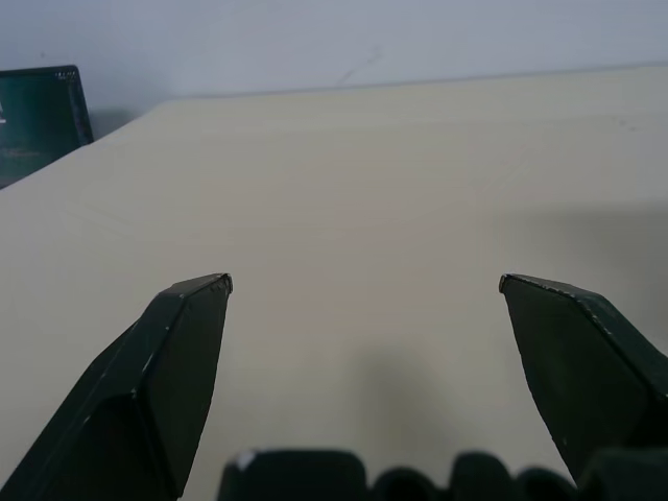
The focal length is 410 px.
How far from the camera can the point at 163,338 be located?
66 mm

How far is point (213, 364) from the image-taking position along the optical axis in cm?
8.9

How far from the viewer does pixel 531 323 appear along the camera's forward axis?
0.089 m

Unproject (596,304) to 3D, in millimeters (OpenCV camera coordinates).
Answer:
(47, 10, 73)

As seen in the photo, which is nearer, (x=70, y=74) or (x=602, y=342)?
(x=602, y=342)

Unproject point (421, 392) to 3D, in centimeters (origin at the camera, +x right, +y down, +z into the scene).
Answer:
(2.7, 4.5, 12.9)

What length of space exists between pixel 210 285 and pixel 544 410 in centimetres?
7.4

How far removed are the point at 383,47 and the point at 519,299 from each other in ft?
1.882

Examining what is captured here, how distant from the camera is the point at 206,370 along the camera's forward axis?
8.4 cm

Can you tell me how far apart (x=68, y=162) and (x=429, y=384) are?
48.1 cm

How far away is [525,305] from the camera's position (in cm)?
9.2

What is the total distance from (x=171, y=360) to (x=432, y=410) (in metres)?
0.082

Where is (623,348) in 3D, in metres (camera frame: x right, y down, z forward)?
(0.046, 0.015, 0.064)

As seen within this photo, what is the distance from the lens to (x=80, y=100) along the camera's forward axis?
62.1cm

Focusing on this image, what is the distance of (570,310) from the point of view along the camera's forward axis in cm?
7.6

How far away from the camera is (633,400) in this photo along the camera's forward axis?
0.061 metres

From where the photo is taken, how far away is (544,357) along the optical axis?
83 millimetres

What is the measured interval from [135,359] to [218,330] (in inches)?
1.23

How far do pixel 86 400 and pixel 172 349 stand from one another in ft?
0.046
